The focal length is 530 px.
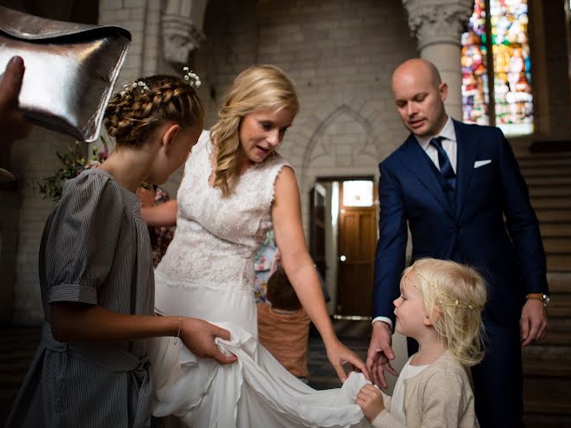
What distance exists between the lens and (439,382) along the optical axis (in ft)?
4.91

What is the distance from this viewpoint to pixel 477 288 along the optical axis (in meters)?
1.64

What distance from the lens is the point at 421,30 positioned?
5.32 meters

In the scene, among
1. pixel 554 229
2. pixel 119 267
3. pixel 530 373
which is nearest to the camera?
pixel 119 267

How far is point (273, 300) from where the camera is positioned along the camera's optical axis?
395 centimetres

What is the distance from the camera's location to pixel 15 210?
34.8ft

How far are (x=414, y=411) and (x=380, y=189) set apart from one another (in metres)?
1.01

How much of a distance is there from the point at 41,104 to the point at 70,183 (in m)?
0.40

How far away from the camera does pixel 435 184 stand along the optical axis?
2.08 meters

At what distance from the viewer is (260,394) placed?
1.44 meters

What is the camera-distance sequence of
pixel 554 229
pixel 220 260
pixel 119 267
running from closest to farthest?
pixel 119 267
pixel 220 260
pixel 554 229

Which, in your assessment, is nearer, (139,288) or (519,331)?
(139,288)

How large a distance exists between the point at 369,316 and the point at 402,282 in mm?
11001

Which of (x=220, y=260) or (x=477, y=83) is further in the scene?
(x=477, y=83)

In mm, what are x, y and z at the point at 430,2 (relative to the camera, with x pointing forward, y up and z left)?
(5280, 2162, -1480)

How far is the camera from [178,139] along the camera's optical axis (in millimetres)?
1506

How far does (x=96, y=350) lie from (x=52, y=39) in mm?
752

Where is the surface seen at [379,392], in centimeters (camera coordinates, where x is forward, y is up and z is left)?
(148, -50, -26)

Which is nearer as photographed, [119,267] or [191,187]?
[119,267]

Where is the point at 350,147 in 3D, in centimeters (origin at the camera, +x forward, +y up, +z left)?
(987, 126, -123)

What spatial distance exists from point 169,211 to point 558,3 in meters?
11.6

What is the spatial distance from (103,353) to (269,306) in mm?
2757

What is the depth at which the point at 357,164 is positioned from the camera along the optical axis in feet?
32.2
